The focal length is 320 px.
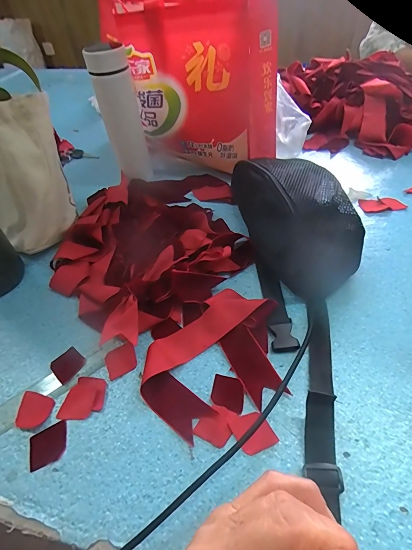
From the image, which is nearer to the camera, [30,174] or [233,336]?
[233,336]

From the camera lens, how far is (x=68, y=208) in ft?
1.56

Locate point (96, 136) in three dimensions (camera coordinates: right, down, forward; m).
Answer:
(-0.304, -0.382, 0.890)

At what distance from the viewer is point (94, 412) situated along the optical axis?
0.33 meters

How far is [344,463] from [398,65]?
2.522 ft

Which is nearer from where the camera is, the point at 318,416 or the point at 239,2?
the point at 318,416

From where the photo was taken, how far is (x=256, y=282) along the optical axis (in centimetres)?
43.3

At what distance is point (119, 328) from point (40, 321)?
13.0 cm

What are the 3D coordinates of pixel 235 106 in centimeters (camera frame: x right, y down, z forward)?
(4.7, -27.0, 51.5)

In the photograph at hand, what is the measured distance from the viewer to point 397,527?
25.2 cm

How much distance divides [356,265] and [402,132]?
37.7 centimetres

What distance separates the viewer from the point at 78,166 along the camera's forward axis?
0.72m

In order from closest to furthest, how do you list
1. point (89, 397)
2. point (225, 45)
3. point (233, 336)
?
1. point (89, 397)
2. point (233, 336)
3. point (225, 45)

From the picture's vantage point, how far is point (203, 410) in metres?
0.32

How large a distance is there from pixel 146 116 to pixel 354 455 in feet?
1.89

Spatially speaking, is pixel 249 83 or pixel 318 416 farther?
pixel 249 83

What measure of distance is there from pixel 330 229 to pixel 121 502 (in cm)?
37.0

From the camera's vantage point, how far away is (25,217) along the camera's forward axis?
1.580ft

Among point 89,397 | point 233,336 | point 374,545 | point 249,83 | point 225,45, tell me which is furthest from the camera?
point 249,83

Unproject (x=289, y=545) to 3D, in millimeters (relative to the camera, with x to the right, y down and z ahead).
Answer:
(35, 113, 134)

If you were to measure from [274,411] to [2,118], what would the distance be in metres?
0.47

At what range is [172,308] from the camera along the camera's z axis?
0.40m

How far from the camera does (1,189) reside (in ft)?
1.61
